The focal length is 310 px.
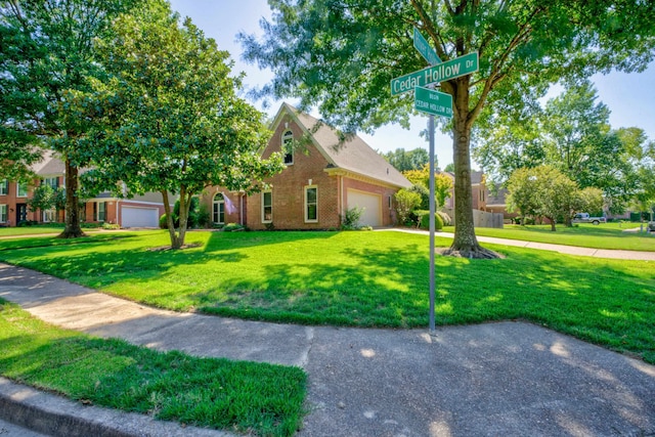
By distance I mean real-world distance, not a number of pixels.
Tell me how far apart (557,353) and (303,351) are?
8.47ft

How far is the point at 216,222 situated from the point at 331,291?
17839 mm

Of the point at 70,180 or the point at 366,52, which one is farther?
the point at 70,180

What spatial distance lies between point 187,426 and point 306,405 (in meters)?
0.78

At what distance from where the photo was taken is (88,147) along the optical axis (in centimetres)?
877

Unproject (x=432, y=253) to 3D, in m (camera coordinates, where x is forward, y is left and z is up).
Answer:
(3.61, -1.23, -0.41)

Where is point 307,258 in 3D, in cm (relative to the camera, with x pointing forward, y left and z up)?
(843, 54, -109)

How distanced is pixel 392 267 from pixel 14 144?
17539mm

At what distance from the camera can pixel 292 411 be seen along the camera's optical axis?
209cm

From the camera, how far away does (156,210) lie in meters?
34.1

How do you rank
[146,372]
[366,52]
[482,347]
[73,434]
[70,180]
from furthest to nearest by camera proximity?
[70,180], [366,52], [482,347], [146,372], [73,434]

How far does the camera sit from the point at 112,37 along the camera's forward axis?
11.6 metres

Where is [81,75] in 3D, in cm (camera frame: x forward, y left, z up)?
(1123, 895, 521)

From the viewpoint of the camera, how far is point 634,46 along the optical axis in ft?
25.2

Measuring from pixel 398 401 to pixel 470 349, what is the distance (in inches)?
52.1

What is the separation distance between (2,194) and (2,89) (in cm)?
3315

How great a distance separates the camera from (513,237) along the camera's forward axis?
536 inches

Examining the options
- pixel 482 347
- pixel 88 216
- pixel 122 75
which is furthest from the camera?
pixel 88 216

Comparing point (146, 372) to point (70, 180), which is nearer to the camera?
point (146, 372)

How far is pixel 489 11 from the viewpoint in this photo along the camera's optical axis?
6328 millimetres

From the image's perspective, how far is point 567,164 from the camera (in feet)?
112

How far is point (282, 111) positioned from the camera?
57.6 feet

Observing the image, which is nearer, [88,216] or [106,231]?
[106,231]
